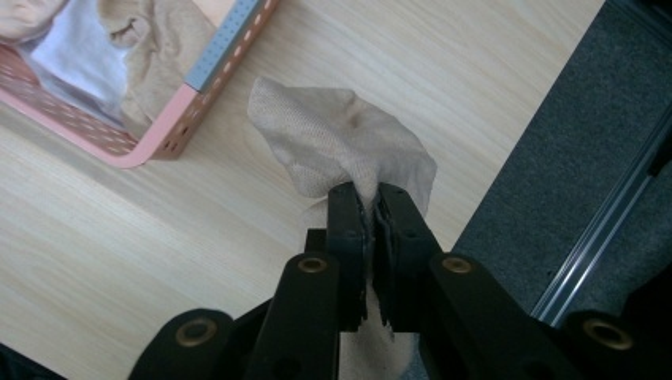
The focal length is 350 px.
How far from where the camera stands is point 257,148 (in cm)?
29.2

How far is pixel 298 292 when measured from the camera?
0.064 metres

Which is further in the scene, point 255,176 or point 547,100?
point 547,100

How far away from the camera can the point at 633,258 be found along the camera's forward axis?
105.5 cm

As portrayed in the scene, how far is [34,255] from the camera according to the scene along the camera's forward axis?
11.00 inches

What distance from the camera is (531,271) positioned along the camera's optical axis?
103.3 cm

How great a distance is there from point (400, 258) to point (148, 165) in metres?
0.270

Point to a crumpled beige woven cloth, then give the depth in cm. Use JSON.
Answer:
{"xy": [341, 143], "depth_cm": 12.7}

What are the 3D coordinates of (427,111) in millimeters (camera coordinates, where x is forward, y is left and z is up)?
(305, -81, 69)

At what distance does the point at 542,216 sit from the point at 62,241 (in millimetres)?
1128

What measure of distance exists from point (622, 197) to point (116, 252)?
1.303m

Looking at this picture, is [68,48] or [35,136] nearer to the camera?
[68,48]

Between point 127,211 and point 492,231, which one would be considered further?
point 492,231

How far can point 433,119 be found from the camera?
12.04 inches

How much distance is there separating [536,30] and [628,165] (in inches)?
40.18

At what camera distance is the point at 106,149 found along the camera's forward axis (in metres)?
0.210

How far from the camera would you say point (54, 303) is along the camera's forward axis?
0.923 ft

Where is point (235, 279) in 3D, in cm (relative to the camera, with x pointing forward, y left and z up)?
(29.2, 8.5, -7.6)
